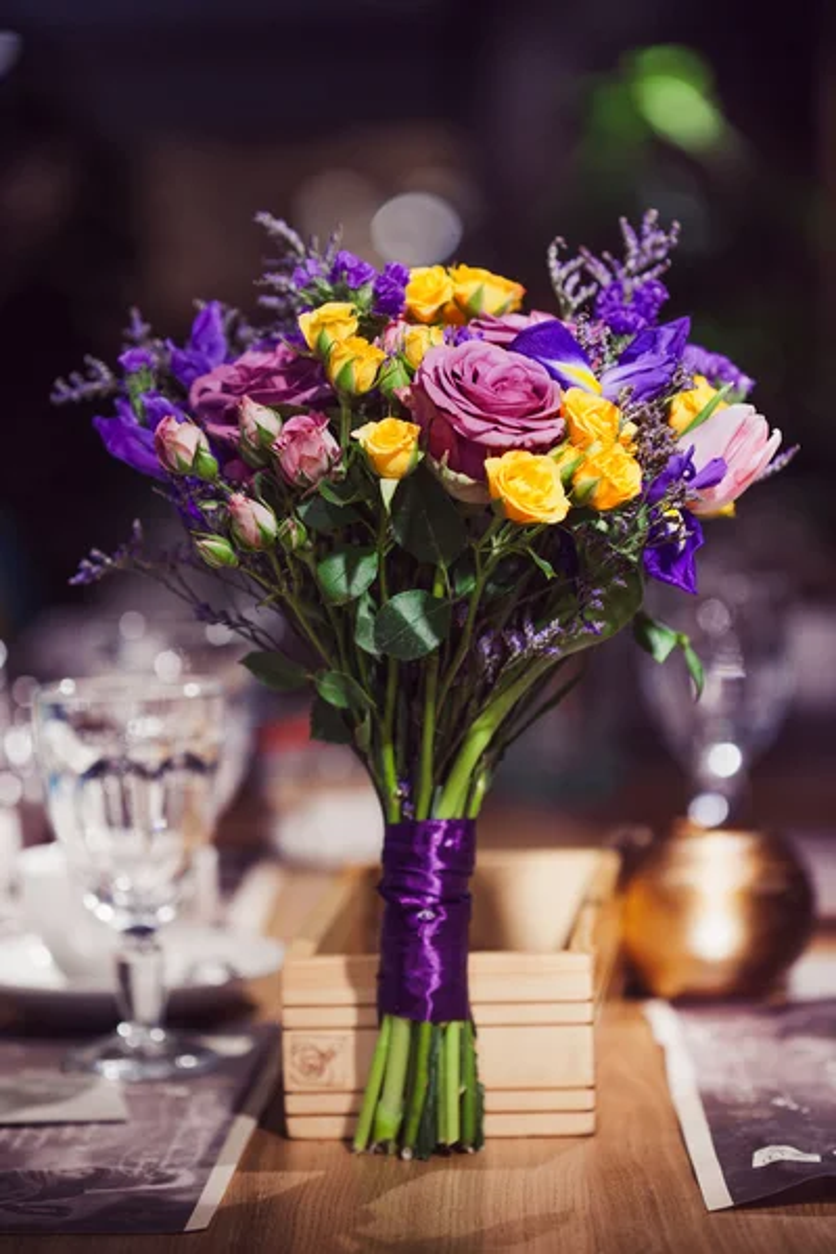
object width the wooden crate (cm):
11.1
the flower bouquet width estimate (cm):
21.7
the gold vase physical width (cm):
8.6
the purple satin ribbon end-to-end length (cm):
7.5
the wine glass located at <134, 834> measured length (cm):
16.8
